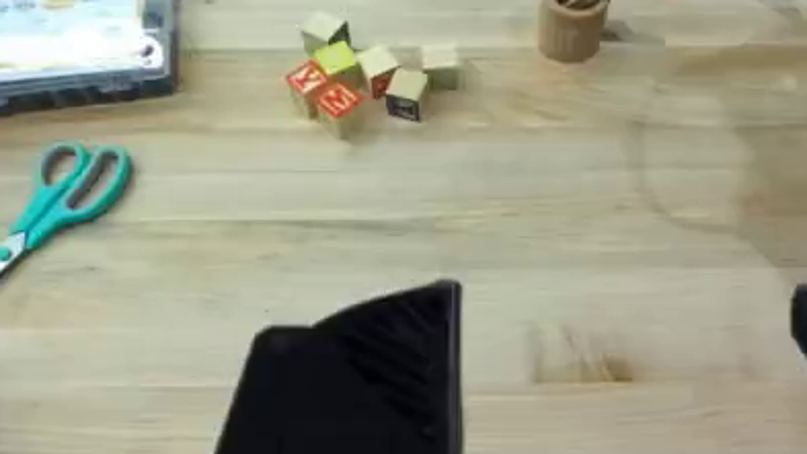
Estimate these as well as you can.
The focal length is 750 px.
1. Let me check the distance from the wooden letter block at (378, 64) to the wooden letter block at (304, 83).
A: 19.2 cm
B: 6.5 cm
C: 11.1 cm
B
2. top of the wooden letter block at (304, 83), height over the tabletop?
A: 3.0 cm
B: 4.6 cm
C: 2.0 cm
A
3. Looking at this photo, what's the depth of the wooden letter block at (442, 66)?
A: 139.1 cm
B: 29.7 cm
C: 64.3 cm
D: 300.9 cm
C
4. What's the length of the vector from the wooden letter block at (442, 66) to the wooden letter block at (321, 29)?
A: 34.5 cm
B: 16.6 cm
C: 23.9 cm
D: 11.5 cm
D
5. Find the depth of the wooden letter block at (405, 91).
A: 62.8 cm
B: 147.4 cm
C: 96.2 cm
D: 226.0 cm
A
